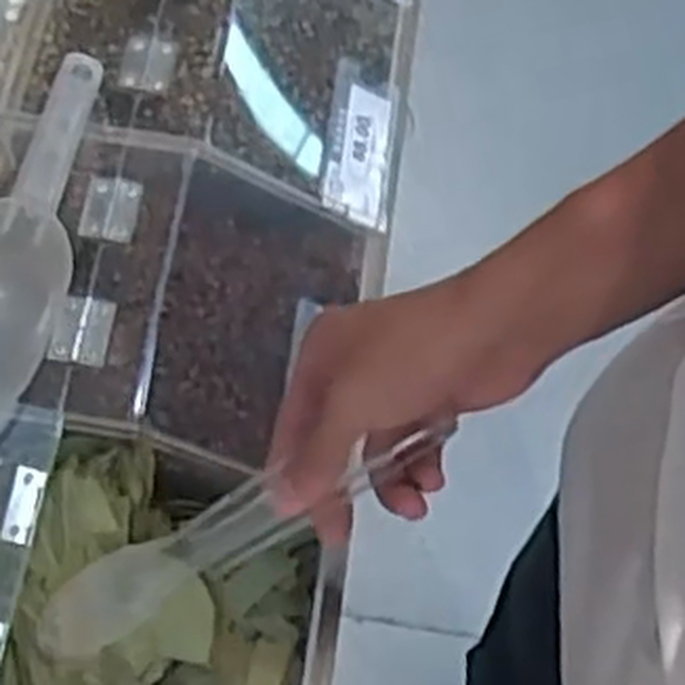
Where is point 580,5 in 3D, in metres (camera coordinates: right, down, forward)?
(0.382, -0.544, 1.923)

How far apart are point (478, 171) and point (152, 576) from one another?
4.599 feet

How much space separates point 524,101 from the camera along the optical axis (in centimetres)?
188.8

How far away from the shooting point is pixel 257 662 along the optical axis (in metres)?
0.604

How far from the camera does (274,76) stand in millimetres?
695

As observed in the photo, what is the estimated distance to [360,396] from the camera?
483mm

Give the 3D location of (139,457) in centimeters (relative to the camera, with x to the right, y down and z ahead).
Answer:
(-9.8, 5.5, 56.3)

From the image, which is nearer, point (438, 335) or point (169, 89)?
point (438, 335)

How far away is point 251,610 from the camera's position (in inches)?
24.24

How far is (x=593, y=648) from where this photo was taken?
509mm

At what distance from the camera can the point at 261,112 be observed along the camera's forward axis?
26.86 inches

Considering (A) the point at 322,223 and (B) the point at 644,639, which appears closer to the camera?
(B) the point at 644,639

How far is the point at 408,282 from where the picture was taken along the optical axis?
1.750 m

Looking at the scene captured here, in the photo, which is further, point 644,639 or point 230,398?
point 230,398

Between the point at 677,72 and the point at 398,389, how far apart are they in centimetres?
169.5

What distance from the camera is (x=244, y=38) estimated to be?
26.94 inches

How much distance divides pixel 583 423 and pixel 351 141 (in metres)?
0.238

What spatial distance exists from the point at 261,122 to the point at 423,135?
1.154 meters

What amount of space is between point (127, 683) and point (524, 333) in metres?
0.230

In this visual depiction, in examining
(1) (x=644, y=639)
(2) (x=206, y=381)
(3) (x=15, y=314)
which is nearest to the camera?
(1) (x=644, y=639)

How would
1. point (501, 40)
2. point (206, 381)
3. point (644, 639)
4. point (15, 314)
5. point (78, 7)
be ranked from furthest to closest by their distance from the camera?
1. point (501, 40)
2. point (78, 7)
3. point (206, 381)
4. point (15, 314)
5. point (644, 639)

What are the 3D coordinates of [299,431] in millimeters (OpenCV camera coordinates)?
(-20, 40, 529)

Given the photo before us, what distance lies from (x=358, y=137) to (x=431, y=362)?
0.272m
